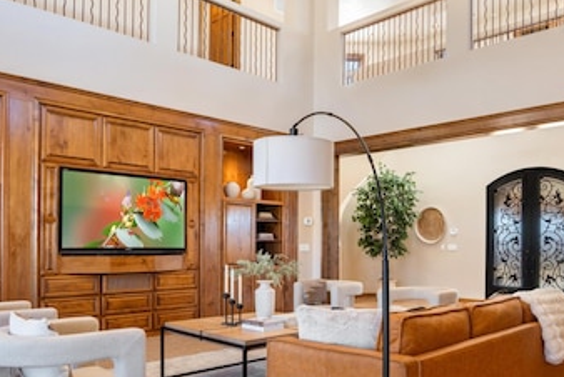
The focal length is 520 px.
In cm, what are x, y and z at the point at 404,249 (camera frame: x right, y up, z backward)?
(230, -114, -945)

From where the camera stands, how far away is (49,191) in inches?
226

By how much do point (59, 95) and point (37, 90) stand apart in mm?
203

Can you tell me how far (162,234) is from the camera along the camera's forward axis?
6.45 m

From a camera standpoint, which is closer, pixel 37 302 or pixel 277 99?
pixel 37 302

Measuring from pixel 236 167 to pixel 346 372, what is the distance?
19.4 feet

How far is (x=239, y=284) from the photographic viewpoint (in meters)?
4.24

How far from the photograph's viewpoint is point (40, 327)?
2588mm

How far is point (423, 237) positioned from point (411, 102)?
386cm

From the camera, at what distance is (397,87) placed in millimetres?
7189

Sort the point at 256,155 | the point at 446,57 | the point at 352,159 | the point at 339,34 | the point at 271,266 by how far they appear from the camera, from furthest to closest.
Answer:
the point at 352,159 → the point at 339,34 → the point at 446,57 → the point at 271,266 → the point at 256,155

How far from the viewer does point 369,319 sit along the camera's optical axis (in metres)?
2.30

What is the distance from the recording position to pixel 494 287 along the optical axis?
8.89m

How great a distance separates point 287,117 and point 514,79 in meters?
3.24

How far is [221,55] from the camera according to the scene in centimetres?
849

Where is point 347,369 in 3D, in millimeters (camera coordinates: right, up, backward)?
(285, -775, -2150)

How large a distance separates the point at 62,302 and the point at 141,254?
0.97 meters

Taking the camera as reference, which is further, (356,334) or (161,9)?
(161,9)

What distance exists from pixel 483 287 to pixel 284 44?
539cm

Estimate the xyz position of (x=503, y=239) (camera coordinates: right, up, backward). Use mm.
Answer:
(3982, -911, -8953)

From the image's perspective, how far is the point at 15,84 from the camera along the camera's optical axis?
18.5 feet

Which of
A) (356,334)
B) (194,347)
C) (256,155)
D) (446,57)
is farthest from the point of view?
(446,57)

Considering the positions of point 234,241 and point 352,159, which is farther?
point 352,159
